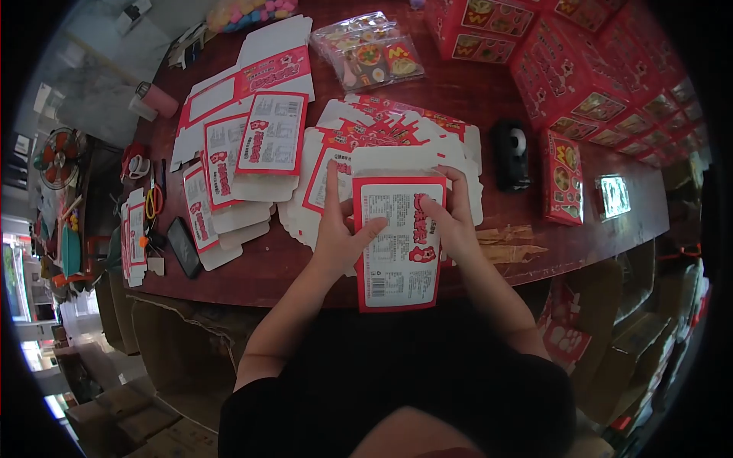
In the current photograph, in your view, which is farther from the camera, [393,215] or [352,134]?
[352,134]

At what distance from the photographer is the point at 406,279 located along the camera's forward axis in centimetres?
33.1

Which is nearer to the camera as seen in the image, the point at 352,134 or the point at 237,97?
the point at 352,134

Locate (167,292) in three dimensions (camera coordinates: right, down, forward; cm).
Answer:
(-55.5, 19.7, 48.2)

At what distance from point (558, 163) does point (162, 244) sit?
1.03 metres

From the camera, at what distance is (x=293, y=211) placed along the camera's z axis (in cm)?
42.7

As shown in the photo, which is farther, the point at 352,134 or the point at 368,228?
the point at 352,134

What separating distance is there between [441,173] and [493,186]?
0.23 metres

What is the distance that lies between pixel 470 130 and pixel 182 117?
80.6cm

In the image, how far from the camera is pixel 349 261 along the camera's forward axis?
30.8 cm

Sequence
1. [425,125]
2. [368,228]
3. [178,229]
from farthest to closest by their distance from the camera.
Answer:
[178,229]
[425,125]
[368,228]

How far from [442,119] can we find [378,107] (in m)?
0.14

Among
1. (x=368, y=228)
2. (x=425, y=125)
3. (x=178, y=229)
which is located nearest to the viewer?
(x=368, y=228)

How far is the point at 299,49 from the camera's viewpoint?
499 mm

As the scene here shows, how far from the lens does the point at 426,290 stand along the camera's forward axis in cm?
33.8

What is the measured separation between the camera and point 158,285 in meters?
0.48

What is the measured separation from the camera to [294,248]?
0.47 meters

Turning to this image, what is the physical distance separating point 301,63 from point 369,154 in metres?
0.39

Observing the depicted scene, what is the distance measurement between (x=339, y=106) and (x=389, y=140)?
177 mm

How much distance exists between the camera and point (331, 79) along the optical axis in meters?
0.49

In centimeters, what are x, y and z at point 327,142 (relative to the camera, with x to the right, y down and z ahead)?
(-6.1, -14.7, 40.5)

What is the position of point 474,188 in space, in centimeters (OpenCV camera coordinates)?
(20.2, -6.3, 38.1)

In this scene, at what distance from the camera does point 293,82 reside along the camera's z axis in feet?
1.57
